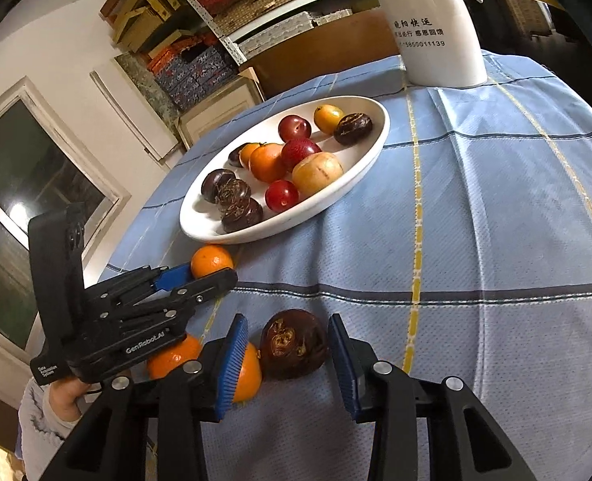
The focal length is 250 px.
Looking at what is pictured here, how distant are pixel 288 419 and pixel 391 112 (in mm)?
336

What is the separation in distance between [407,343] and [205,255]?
0.158 m

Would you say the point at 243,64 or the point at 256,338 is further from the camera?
the point at 243,64

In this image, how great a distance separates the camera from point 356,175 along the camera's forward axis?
6.59 inches

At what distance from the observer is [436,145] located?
7.69 inches

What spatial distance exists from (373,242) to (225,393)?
13.2 centimetres

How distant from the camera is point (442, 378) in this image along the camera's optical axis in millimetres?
91

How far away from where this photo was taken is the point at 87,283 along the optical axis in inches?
35.67

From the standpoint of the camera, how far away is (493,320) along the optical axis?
0.308ft

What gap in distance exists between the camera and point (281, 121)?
283 millimetres

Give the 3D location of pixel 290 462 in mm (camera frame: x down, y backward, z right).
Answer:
(116, -92, -2)

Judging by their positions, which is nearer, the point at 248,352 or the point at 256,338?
the point at 248,352

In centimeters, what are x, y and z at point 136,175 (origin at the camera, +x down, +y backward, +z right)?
(-40.5, -121.3, -93.7)

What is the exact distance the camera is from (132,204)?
1.199 m

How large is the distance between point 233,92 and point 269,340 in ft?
4.338

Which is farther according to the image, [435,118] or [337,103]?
[337,103]

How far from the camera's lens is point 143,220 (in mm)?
474

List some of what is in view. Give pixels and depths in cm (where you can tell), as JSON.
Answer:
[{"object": "tangerine", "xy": [211, 260], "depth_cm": 18.9}, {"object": "white plate", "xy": [202, 229]}, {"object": "dark water chestnut", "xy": [293, 344]}, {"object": "tall white jug", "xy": [436, 32]}, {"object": "blue checked cloth", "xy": [468, 245], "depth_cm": 12.7}]
